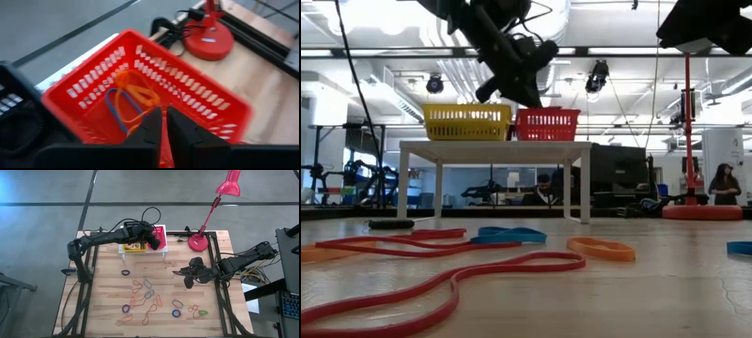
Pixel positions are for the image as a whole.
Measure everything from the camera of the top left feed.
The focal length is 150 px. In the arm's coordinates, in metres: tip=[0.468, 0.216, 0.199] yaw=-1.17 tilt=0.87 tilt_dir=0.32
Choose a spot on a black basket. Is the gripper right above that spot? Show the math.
Black basket: at (18, 107)
Going straight down, the gripper lands at: (145, 150)
Offset right in the image ≈ -0.147 m
Offset up in the image ≈ 0.021 m
Image right, in the arm's axes = (cos(yaw), sin(yaw)) = (cos(-1.17), sin(-1.17)) = (0.390, -0.921)
Image up, in the arm's axes = (-sin(yaw), cos(yaw)) = (0.921, 0.390)
Move = offset right × image right + offset up × image up = -0.147 × (0.390, -0.921) + 0.021 × (0.921, 0.390) = (-0.038, 0.144) m
Goal = tip + move = (0.468, 0.216) + (-0.038, 0.144) = (0.430, 0.360) m
Length of the move = √((-0.038)² + 0.144²) = 0.149 m
Lined up (within 0.02 m)? 0.149 ≥ 0.02, so no
